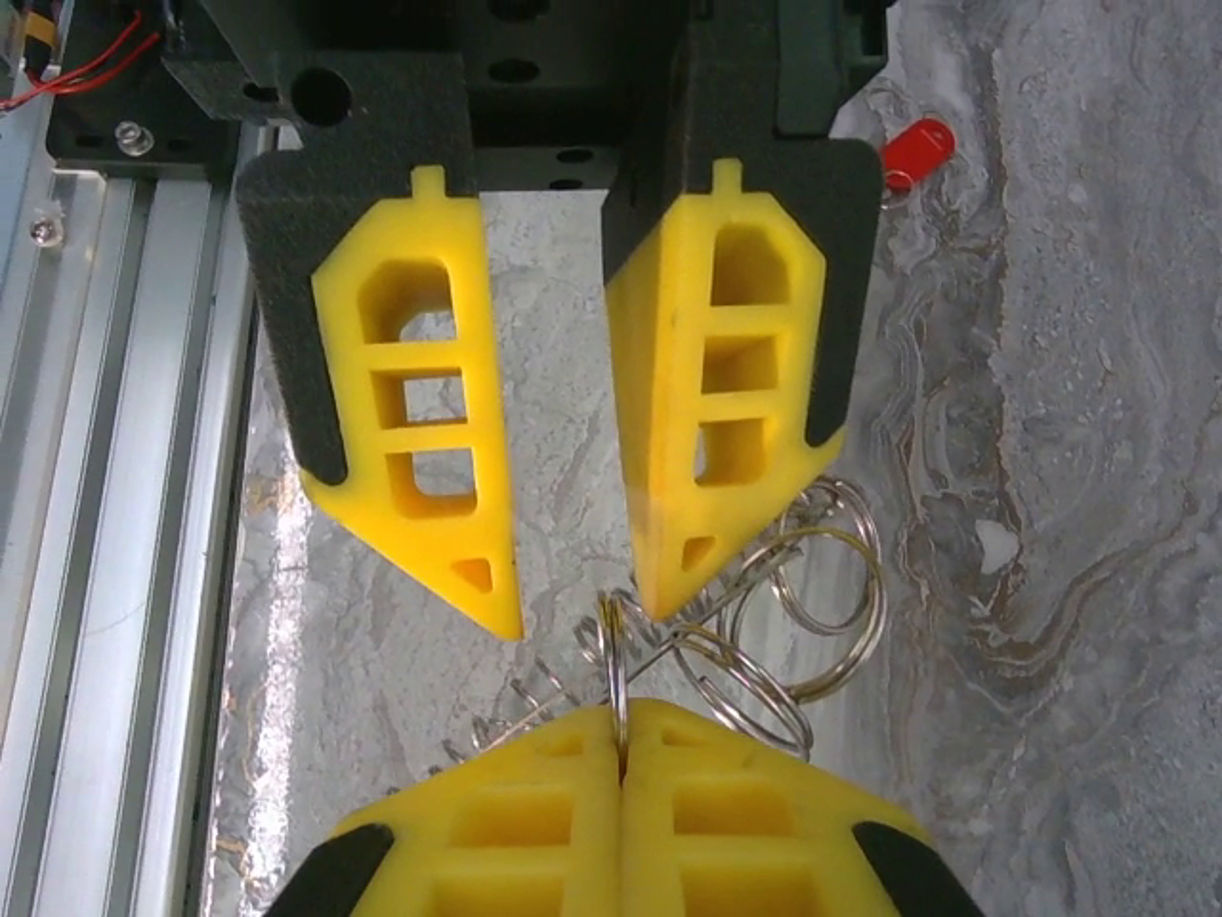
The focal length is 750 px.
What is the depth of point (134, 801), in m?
0.24
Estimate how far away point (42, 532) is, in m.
0.26
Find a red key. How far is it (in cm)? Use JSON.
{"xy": [923, 148], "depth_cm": 33.9}
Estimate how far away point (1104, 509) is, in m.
0.30
